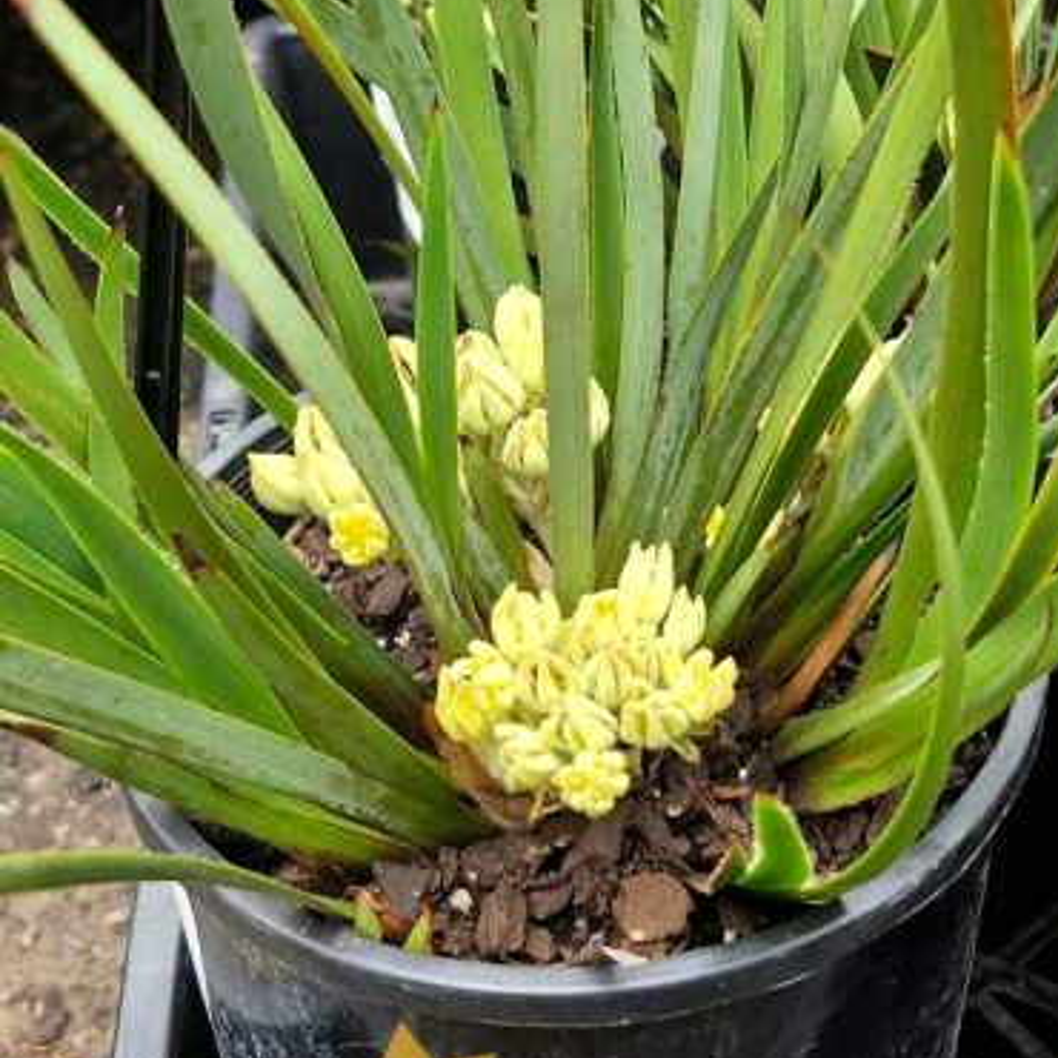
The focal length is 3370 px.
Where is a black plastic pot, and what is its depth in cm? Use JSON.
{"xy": [633, 1053], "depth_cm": 54.7}
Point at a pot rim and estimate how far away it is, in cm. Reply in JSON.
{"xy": [653, 976], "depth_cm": 53.3}
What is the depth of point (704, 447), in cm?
58.4
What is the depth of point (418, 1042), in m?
0.545
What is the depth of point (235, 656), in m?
0.531
